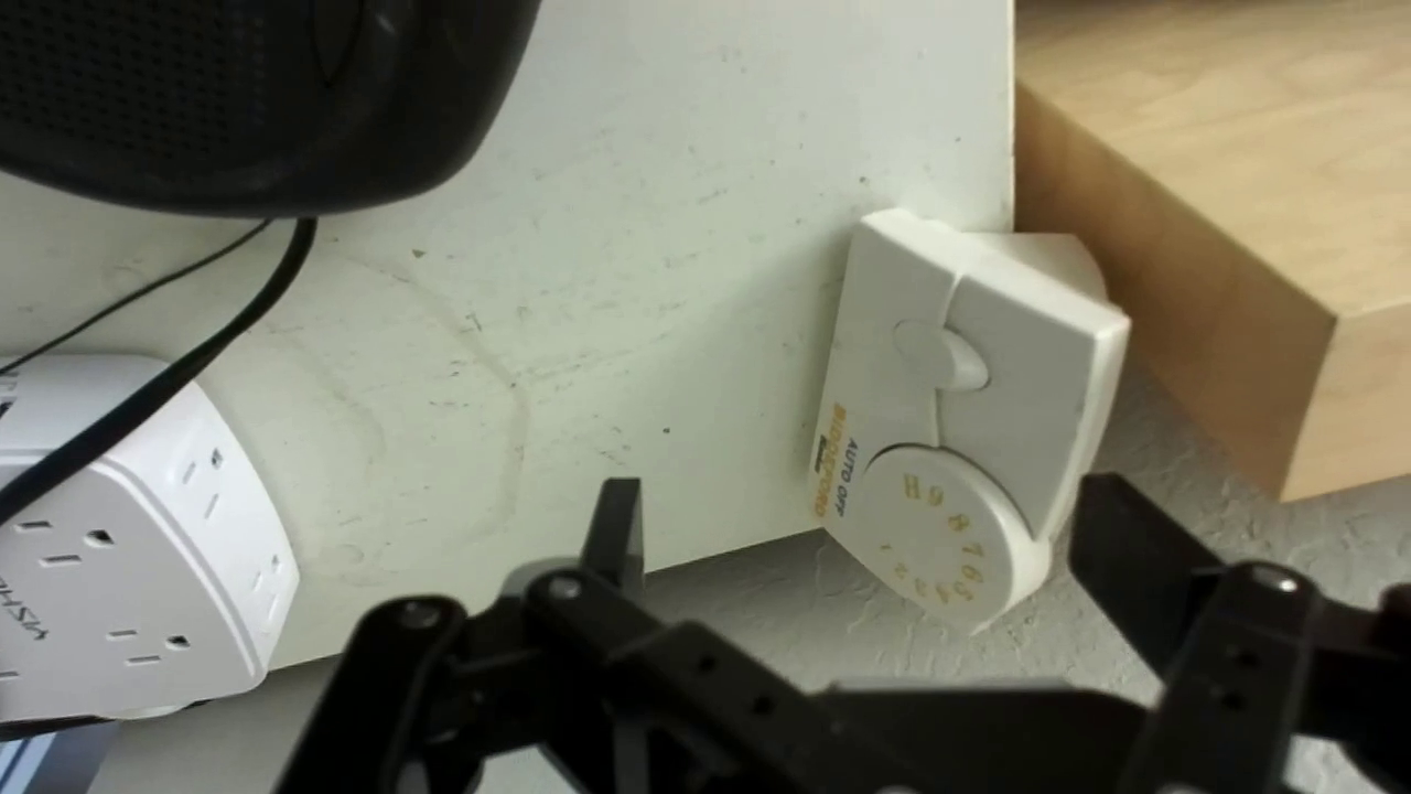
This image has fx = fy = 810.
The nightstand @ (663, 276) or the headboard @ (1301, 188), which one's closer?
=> The headboard sits closer.
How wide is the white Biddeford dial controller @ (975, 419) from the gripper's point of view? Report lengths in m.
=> Somewhere near 0.077 metres.
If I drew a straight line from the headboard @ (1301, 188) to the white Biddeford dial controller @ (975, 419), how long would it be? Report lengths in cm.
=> They're about 8.5 centimetres apart.
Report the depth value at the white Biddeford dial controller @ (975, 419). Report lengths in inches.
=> It's about 8.0 inches away.
